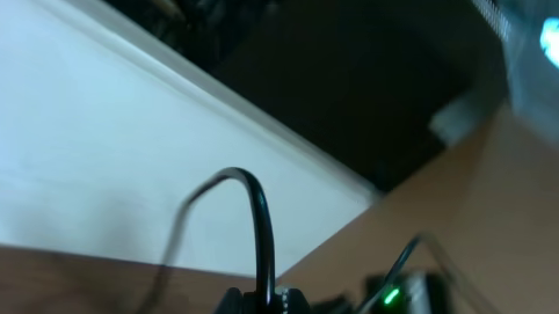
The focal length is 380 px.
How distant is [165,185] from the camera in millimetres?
609

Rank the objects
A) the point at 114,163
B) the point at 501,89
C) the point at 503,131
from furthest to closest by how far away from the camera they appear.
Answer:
1. the point at 501,89
2. the point at 503,131
3. the point at 114,163

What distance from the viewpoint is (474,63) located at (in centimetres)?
88.2

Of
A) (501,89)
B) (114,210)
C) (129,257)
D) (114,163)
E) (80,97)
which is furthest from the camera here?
(501,89)

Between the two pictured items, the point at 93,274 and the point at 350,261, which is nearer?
the point at 93,274

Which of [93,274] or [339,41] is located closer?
[93,274]

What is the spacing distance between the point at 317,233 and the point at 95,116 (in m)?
0.68

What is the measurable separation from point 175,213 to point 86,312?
21.0 centimetres

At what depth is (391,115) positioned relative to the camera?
0.88m

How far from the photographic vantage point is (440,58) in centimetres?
82.6

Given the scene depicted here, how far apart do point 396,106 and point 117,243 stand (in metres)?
0.65

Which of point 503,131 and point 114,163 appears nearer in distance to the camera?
point 114,163

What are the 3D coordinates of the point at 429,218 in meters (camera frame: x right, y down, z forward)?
(0.366, 0.151, 0.927)

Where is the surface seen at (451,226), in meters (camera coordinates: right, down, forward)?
(0.406, 0.165, 0.894)

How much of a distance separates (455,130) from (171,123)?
2.448 feet

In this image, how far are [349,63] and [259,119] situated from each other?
253mm

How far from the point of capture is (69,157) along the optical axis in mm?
484

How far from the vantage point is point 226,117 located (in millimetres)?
571

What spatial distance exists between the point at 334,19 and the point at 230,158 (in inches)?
13.21

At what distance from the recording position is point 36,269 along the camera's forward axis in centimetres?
54.8

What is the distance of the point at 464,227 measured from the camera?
878mm

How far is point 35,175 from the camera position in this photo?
1.573ft

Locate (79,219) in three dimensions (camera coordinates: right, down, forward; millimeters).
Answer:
(-312, 98, 570)
